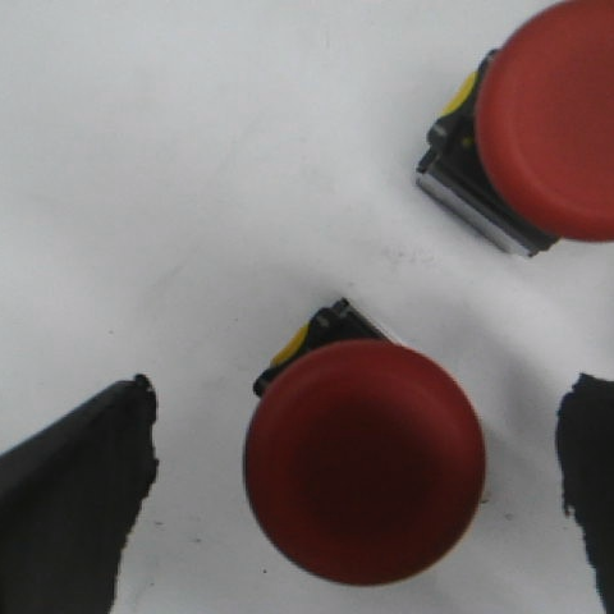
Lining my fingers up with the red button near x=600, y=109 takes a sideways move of 4 cm right.
